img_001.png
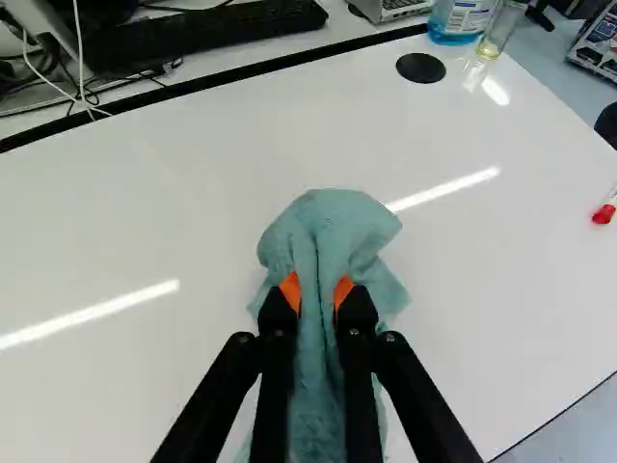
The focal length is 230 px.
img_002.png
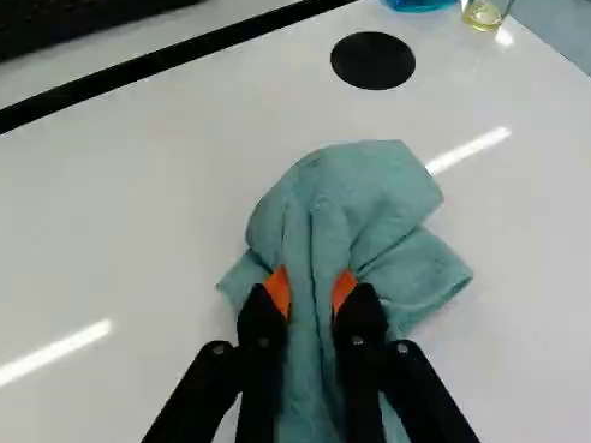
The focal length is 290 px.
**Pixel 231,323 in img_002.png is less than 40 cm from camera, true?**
Yes.

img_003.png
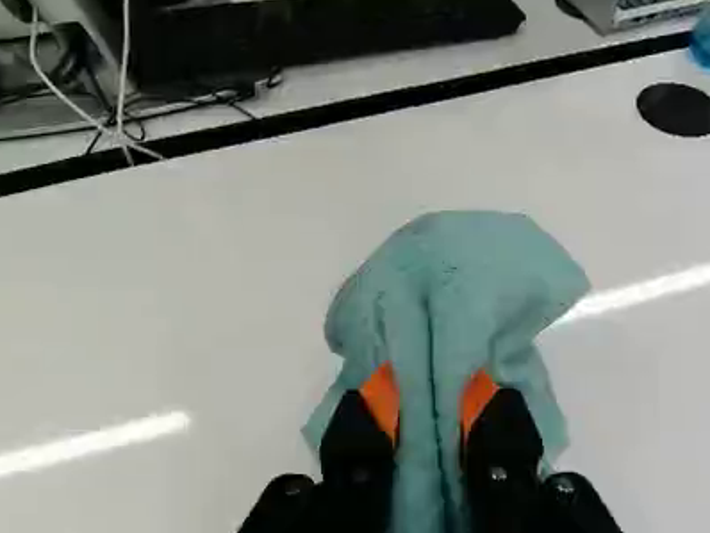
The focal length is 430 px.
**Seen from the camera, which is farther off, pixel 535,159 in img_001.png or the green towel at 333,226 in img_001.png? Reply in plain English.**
Pixel 535,159 in img_001.png sits farther back.

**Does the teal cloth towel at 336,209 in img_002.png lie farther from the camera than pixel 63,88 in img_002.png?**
No.

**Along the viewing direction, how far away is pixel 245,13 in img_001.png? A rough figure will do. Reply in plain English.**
I'd estimate 44 cm.

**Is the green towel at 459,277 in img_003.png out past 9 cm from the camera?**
Yes.

